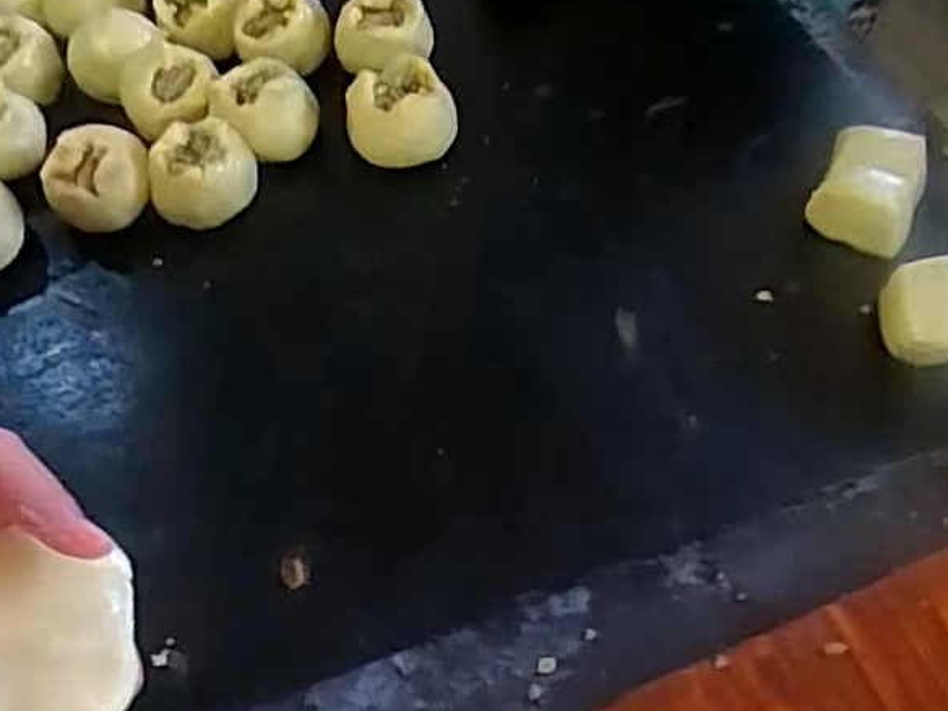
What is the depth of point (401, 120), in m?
0.706
